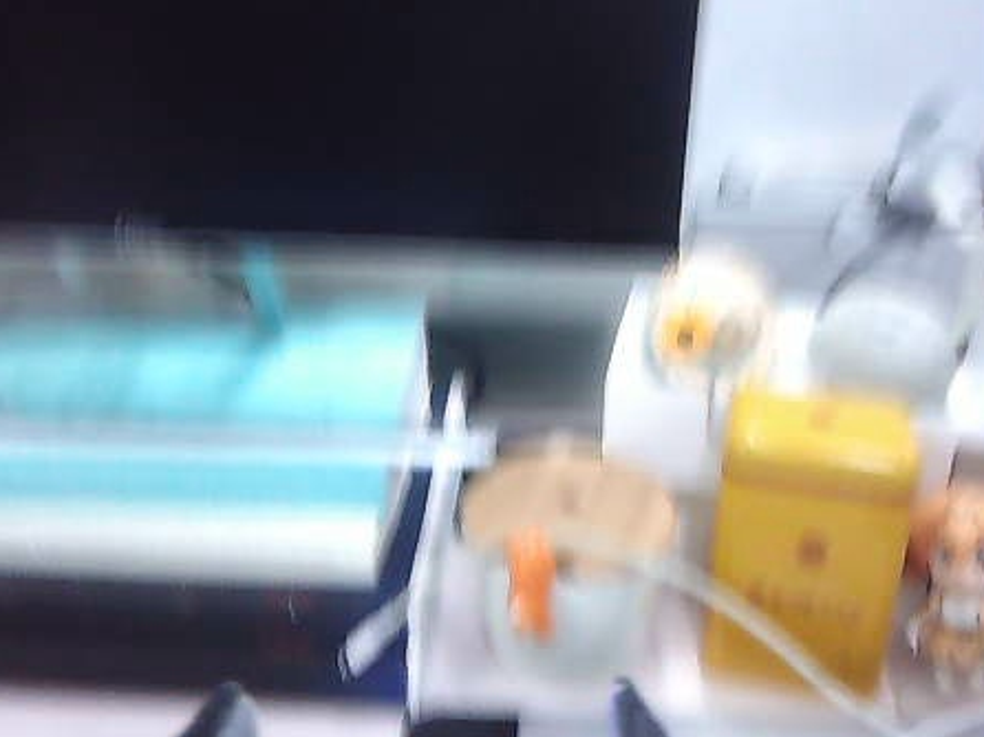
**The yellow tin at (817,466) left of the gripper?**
no

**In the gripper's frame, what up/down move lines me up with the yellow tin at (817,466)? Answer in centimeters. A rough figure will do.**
It's 21 centimeters down.

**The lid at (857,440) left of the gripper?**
no

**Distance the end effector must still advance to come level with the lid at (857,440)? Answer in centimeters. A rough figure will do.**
30 centimeters forward.

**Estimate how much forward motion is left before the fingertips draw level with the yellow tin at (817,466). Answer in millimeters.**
284 millimeters from the fingertips.

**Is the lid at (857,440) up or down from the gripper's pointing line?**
Move down.

